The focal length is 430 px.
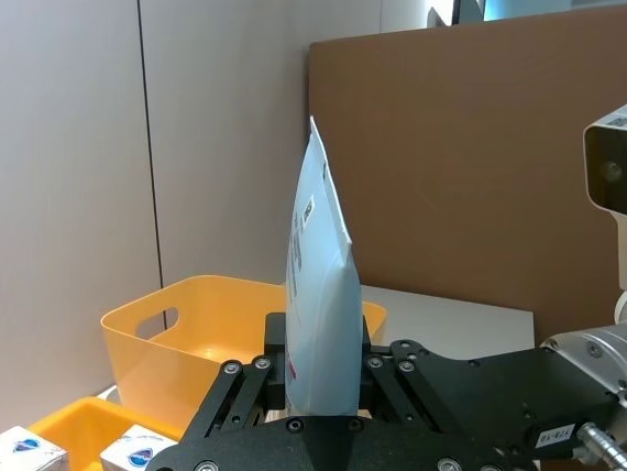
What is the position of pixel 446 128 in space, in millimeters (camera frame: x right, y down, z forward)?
(241, -195, 799)

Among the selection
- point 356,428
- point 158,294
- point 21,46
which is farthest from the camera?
point 158,294

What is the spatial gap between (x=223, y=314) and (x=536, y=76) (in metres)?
0.621

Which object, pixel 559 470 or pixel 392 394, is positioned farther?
pixel 559 470

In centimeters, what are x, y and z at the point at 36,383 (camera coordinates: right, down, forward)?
(-30.5, 16.3, 45.9)

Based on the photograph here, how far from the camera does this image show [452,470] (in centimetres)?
11.0

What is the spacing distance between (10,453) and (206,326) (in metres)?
0.355

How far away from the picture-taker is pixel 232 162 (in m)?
0.744

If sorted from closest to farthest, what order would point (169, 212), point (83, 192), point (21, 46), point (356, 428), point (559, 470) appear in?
point (356, 428)
point (21, 46)
point (83, 192)
point (169, 212)
point (559, 470)

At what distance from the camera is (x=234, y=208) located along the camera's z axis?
767 mm

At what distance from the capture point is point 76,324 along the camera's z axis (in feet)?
1.632

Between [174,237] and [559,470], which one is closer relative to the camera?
[174,237]

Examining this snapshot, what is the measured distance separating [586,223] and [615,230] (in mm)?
40

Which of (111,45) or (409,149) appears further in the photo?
(409,149)

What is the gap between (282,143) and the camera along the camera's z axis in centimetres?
88.7

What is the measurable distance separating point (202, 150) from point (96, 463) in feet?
1.460

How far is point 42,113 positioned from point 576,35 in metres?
0.739

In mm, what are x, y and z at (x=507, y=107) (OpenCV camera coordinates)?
(326, -215, 739)

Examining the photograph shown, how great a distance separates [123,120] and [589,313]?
0.784 m

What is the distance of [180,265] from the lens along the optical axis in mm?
657

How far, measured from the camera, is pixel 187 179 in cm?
64.9

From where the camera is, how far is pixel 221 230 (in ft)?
2.429

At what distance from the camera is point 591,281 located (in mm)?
729
